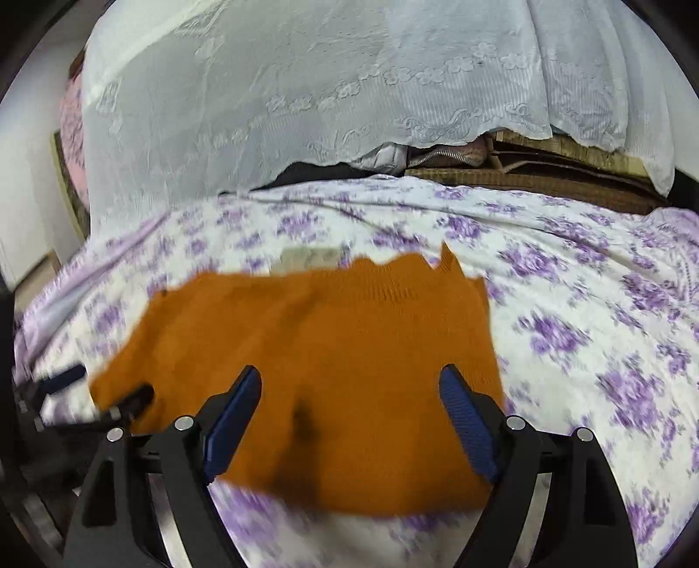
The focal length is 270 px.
Determine whether the spot at x=136, y=201 is positioned farther from the camera than the spot at x=129, y=267. -> yes
Which of the spot at x=401, y=147 or the spot at x=436, y=444 is the shorter distance from the camera? -> spot at x=436, y=444
Estimate, in the real 3D scene, the distance from the spot at x=436, y=444 to the spot at x=129, y=267. Give it in centimetres. -> 57.0
What distance separates the spot at x=296, y=424 from the camera? Give it in centimetres. -> 13.9
Report the depth value at the spot at x=248, y=161. Give it in centimetres. -> 56.7
Range to the spot at x=412, y=370? Give it in centimetres. -> 15.3
distance from the spot at x=412, y=370 to the spot at x=136, y=201? Give it in centimetres. -> 95.1
